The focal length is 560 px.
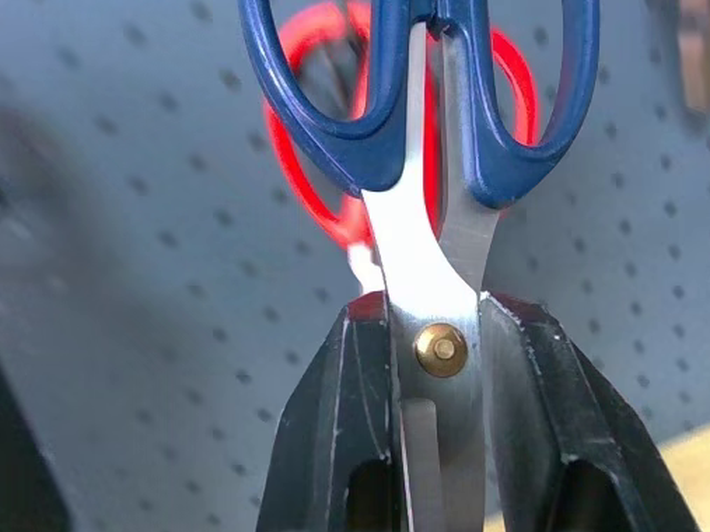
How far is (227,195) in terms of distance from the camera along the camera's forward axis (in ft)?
0.736

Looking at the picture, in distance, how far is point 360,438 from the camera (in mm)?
65

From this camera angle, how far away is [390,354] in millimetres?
77

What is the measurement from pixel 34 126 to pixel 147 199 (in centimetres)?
4.6

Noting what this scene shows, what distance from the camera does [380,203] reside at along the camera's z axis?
0.329 feet

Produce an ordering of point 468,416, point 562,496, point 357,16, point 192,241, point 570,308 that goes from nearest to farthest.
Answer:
point 562,496 → point 468,416 → point 357,16 → point 192,241 → point 570,308

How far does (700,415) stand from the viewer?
0.316 meters

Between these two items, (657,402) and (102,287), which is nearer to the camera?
(102,287)

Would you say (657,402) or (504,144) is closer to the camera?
(504,144)

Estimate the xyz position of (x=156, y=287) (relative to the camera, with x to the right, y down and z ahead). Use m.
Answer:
(-0.083, 0.009, 0.238)

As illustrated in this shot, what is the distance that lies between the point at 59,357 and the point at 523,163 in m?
0.223

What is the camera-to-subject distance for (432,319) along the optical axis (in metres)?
0.100

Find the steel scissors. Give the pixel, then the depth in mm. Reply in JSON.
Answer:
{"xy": [415, 242], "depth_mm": 101}

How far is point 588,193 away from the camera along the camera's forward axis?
24.4 centimetres

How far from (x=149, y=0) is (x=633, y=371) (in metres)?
0.289

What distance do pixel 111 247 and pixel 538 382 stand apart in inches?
7.89

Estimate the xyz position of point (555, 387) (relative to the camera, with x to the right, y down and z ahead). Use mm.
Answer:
(27, 16, 71)

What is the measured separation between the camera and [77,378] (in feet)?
0.826
